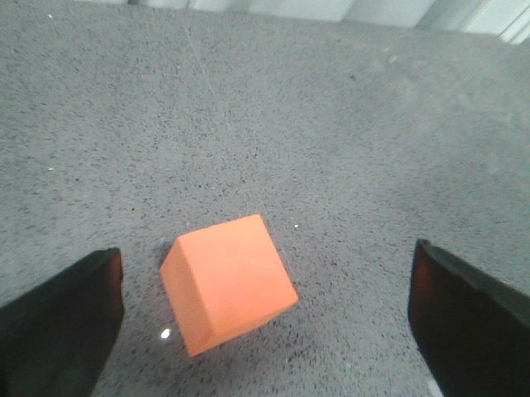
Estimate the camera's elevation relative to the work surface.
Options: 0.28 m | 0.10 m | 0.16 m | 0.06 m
0.28 m
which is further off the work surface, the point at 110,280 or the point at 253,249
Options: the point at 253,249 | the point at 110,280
the point at 110,280
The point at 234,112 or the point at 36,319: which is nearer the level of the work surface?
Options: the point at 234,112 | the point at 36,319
the point at 234,112
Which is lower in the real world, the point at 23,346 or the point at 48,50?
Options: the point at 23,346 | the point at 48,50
the point at 48,50
